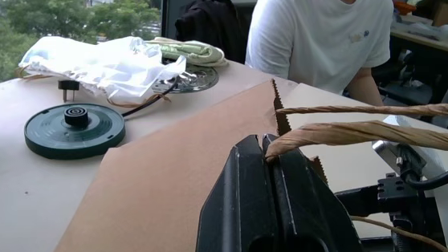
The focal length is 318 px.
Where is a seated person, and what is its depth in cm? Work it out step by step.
Pixel: (325, 25)
Edge pixels: (257, 2), (392, 21)
Size in pixels = √((392 − 257)² + (21 − 2)²) = 136 px
Actual size ≈ 39.3 cm
Depth = focal length × actual size / size in pixels = 318 × 39.3 / 136 = 91.9 cm
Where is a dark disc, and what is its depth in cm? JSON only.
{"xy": [74, 129], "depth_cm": 41.5}
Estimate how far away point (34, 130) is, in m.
0.403
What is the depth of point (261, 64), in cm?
86.1
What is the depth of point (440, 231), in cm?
20.4
